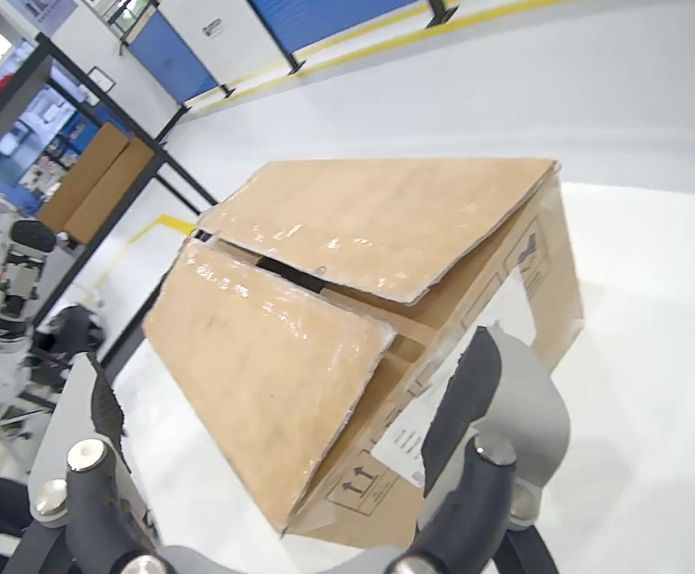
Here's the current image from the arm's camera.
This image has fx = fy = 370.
Depth of the spot at 691,383 from the viewer, in centimetres? Tell me briefly.
The spot at 691,383 sits about 25.6 centimeters away.
Work out whether the spot at 179,572 or the spot at 434,90 is the more distant one. Tell me briefly.
the spot at 434,90
does the camera sit more than 42 centimeters from the spot at 334,485
No
